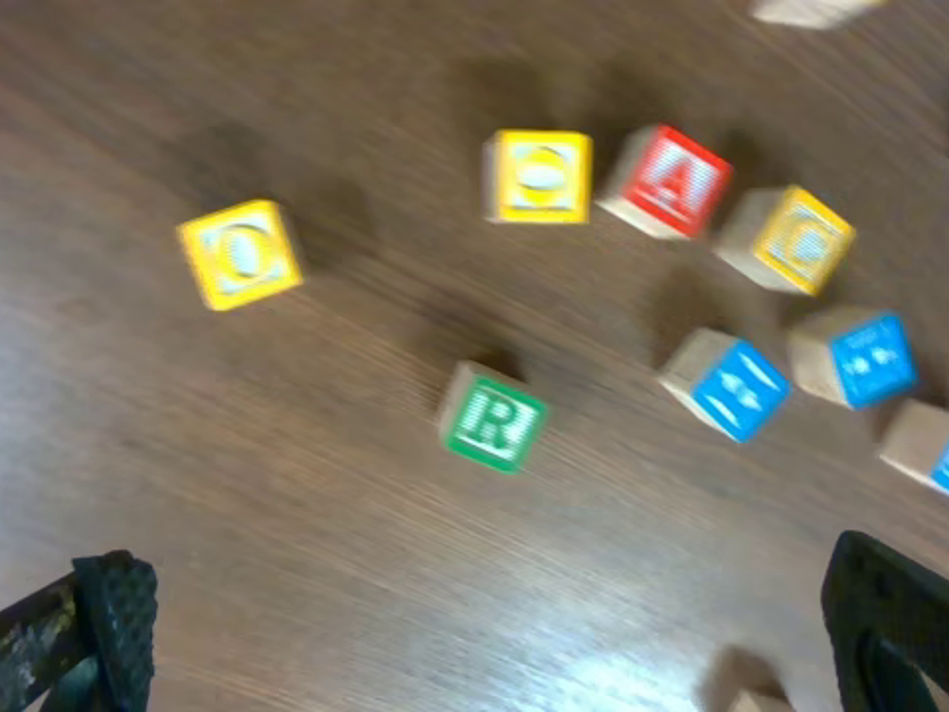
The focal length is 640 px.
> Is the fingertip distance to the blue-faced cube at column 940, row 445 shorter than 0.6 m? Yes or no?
Yes.
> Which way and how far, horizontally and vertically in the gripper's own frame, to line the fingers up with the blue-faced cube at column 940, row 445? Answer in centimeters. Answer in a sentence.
In the gripper's frame, pointing the fingers straight at the blue-faced cube at column 940, row 445 calls for a shift of 20.0 cm right and 8.0 cm down.
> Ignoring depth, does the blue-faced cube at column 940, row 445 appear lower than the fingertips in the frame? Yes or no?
No.
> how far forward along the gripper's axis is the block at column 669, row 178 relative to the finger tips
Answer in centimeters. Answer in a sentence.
In the pointing direction, the distance still to close between the jaws and the block at column 669, row 178 is 16.3 cm.
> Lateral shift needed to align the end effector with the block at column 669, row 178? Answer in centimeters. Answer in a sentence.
The side offset from the fingertips to the block at column 669, row 178 works out to 7.2 cm right.
